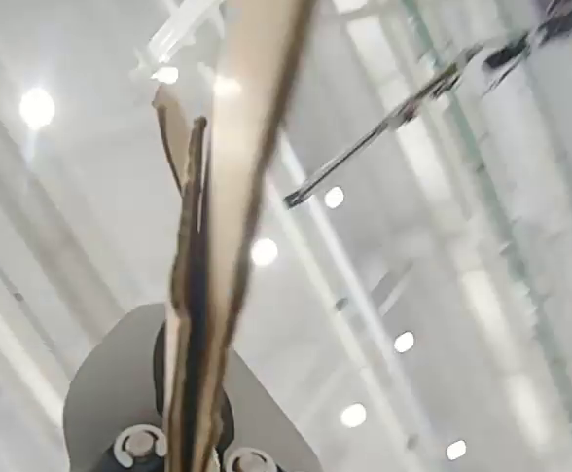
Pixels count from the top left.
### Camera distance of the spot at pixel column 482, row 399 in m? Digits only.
5.24

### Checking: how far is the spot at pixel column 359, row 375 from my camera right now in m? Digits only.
4.47

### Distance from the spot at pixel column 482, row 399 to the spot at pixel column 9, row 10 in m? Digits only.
5.90

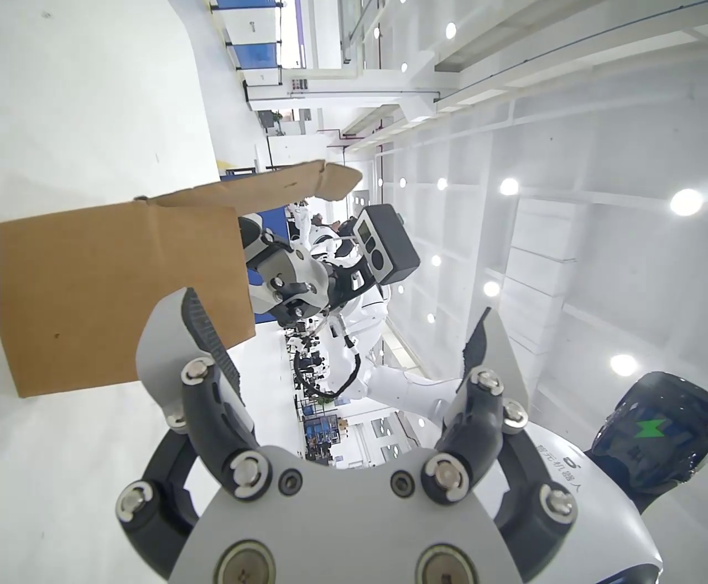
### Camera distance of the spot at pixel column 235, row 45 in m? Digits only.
4.21

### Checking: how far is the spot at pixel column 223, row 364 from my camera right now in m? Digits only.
0.09

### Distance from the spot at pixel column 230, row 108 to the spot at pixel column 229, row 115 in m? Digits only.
0.18

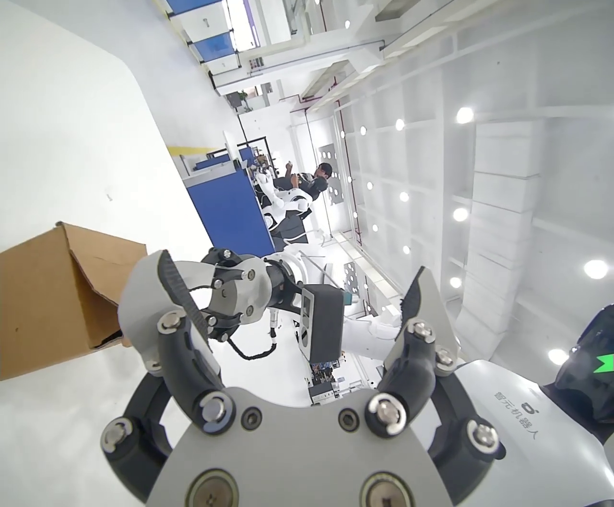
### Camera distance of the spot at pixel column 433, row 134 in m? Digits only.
4.70

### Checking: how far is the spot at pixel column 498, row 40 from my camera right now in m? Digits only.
3.22

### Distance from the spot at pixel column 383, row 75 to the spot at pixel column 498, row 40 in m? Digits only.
2.72

